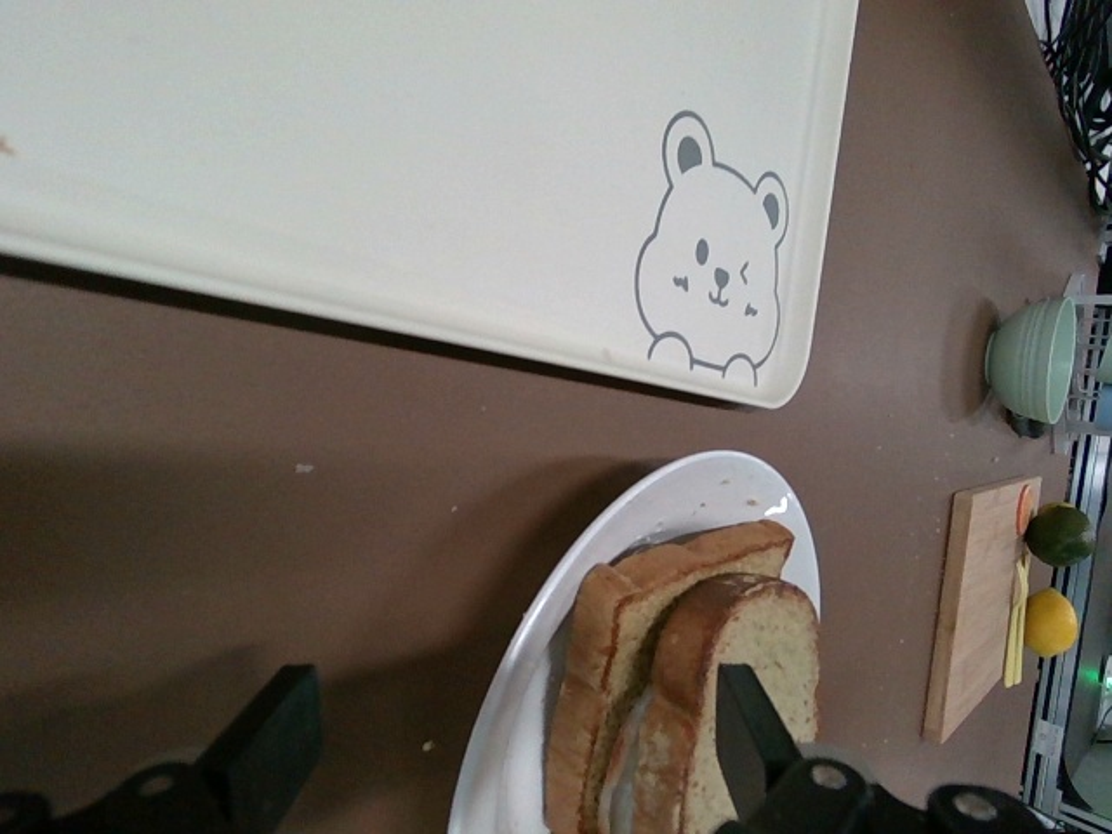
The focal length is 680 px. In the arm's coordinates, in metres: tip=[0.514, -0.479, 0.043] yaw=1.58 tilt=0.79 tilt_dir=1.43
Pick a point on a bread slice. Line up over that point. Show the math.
Bread slice: at (622, 600)
Where the gripper would land: (406, 613)
Error right in the image ≈ 0.054 m
Error up in the image ≈ -0.002 m
Image right, in the arm's axes = (cos(yaw), sin(yaw)) = (cos(1.58), sin(1.58)) = (-0.009, 1.000)
Image up, in the arm's axes = (-sin(yaw), cos(yaw)) = (-1.000, -0.009)
Move = error right · image right + error up · image up = 0.054 · (-0.009, 1.000) + (-0.002) · (-1.000, -0.009) = (0.002, 0.054) m
Target = tip + move = (0.514, -0.479) + (0.002, 0.054) = (0.516, -0.425) m
Length of the move = √(0.002² + 0.054²) = 0.054 m
Already lined up (within 0.02 m)? 0.054 ≥ 0.02, so no
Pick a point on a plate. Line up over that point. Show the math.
Plate: at (704, 490)
Where the gripper would land: (406, 613)
Error right in the image ≈ 0.115 m
Error up in the image ≈ 0.016 m
Image right, in the arm's axes = (cos(yaw), sin(yaw)) = (cos(1.58), sin(1.58)) = (-0.009, 1.000)
Image up, in the arm's axes = (-sin(yaw), cos(yaw)) = (-1.000, -0.009)
Move = error right · image right + error up · image up = 0.115 · (-0.009, 1.000) + 0.016 · (-1.000, -0.009) = (-0.017, 0.115) m
Target = tip + move = (0.514, -0.479) + (-0.017, 0.115) = (0.497, -0.364) m
Length of the move = √((-0.017)² + 0.115²) = 0.116 m
Already lined up (within 0.02 m)? 0.116 ≥ 0.02, so no
